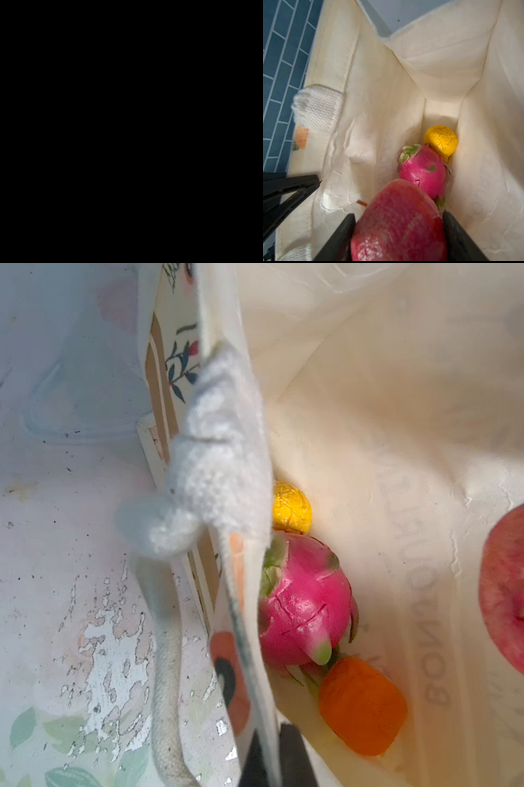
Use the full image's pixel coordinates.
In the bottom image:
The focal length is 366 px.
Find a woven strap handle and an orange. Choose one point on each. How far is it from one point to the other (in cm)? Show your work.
Woven strap handle: at (217, 457), depth ≈ 7.5 cm
Orange: at (361, 704), depth ≈ 24.8 cm
Offset across the image ≈ 14.7 cm
Depth offset = 24.8 - 7.5 = 17.3 cm
Total distance = √(offset across the image² + depth offset²) = √(14.7² + 17.3²) = 22.7 cm
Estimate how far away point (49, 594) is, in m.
0.297
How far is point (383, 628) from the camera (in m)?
0.278
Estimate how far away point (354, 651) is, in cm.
28.3
